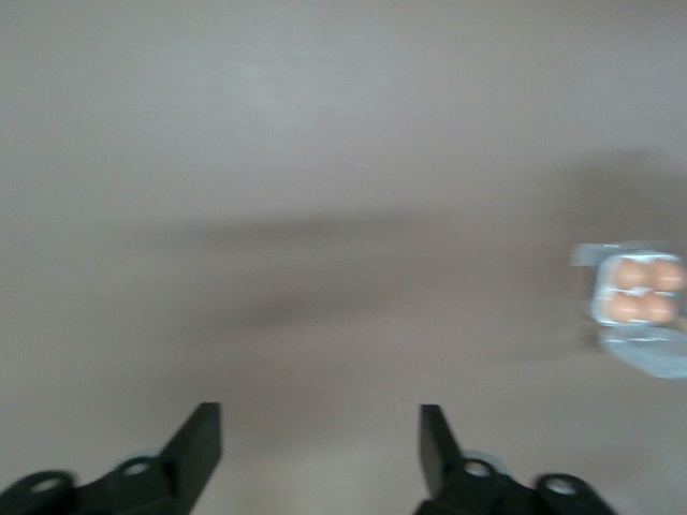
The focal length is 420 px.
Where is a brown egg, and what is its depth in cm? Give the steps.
Position in the image: (669, 276)
Endpoints: (668, 260), (668, 290)
Span in pixels = 290 − 260 = 30 px
True span ≈ 3.8 cm
Depth = focal length × true span / span in pixels = 420 × 3.8 / 30 = 53.2 cm
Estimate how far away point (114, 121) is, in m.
0.443
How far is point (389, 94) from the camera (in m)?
0.473
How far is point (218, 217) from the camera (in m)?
0.482
